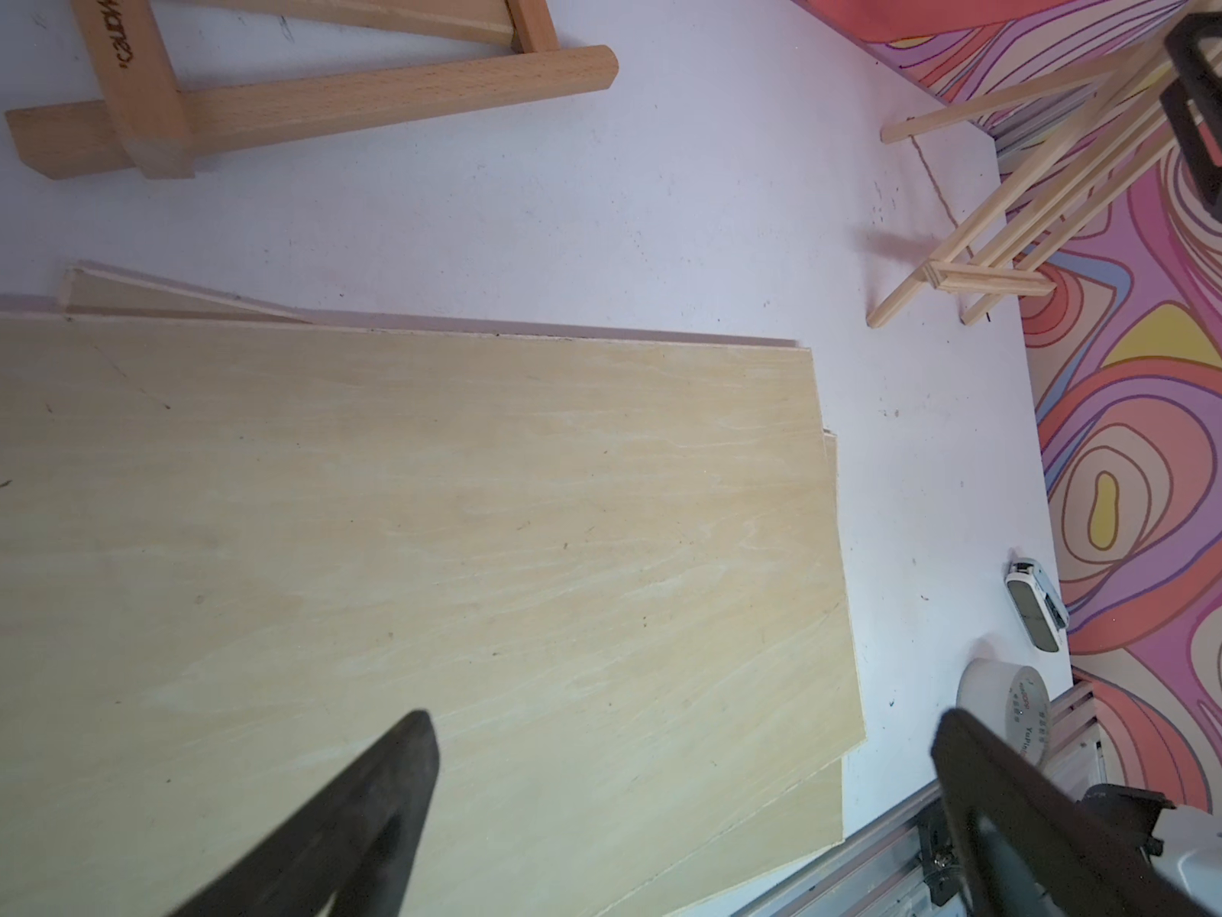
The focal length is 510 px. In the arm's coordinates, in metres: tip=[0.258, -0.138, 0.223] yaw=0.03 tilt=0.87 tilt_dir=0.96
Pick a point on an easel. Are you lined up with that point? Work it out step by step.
Easel: at (150, 125)
Where the gripper would land if lowered vertically: (456, 627)
Offset right in the image: about -0.127 m
Offset up in the image: about 0.178 m
Image right, in the arm's axes = (cos(yaw), sin(yaw)) = (cos(0.03), sin(0.03)) = (1.000, 0.030)
Image up, in the arm's axes = (-sin(yaw), cos(yaw)) = (-0.030, 1.000)
Move = offset right * image right + offset up * image up = -0.127 * (1.000, 0.030) + 0.178 * (-0.030, 1.000) = (-0.132, 0.174) m
New position = tip + move = (0.258, -0.138) + (-0.132, 0.174) = (0.126, 0.036) m
Distance to move = sqrt((-0.132)^2 + 0.174^2) = 0.218 m
Lined up (within 0.02 m)? 0.218 >= 0.02, so no
